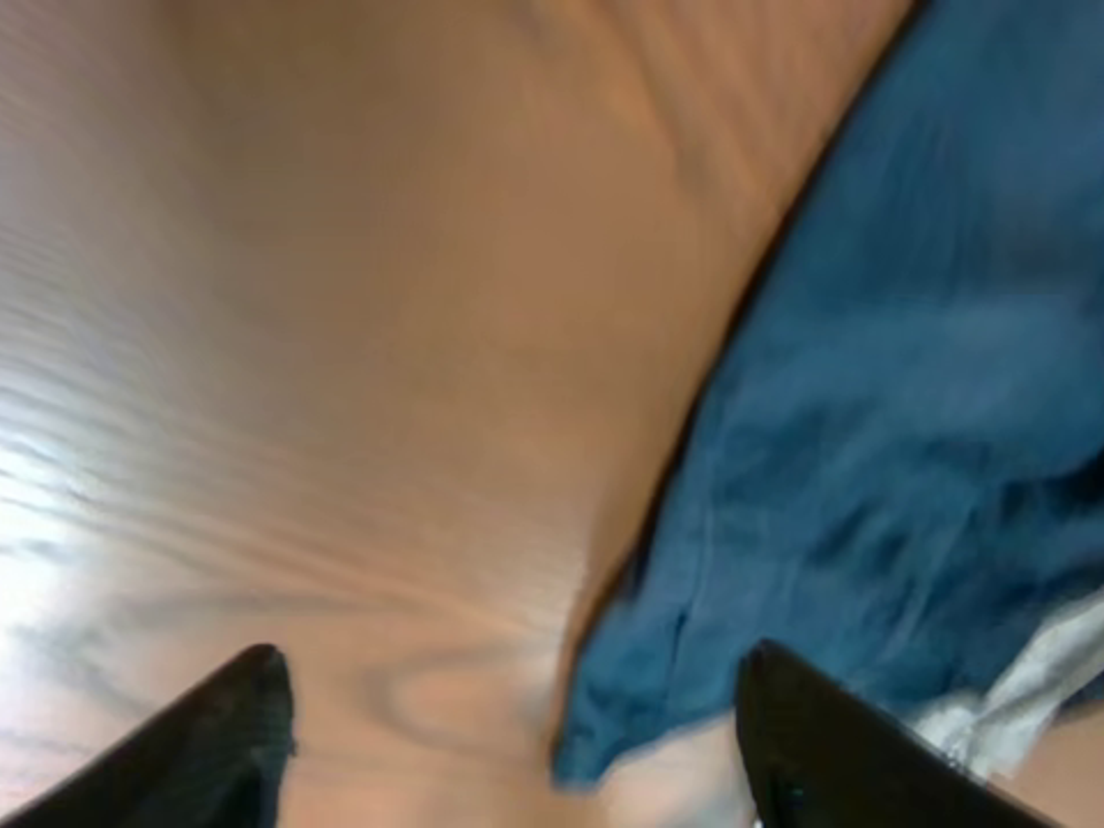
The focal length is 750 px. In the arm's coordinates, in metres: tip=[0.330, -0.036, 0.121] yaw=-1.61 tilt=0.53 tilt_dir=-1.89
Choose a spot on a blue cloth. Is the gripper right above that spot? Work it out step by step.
Blue cloth: pixel (960, 451)
Where the gripper would land: (259, 289)
Offset right in the picture ≈ 0.342 m
Offset up in the picture ≈ -0.159 m
Picture right, in the arm's axes = (cos(yaw), sin(yaw)) = (cos(-1.61), sin(-1.61)) = (-0.039, -0.999)
Picture up, in the arm's axes = (-sin(yaw), cos(yaw)) = (0.999, -0.039)
Move = offset right × picture right + offset up × picture up = 0.342 × (-0.039, -0.999) + (-0.159) × (0.999, -0.039) = (-0.172, -0.335) m
New position = tip + move = (0.330, -0.036) + (-0.172, -0.335) = (0.158, -0.371) m
Length of the move = √((-0.172)² + (-0.335)²) = 0.377 m
Lined up (within 0.02 m)? 0.377 ≥ 0.02, so no
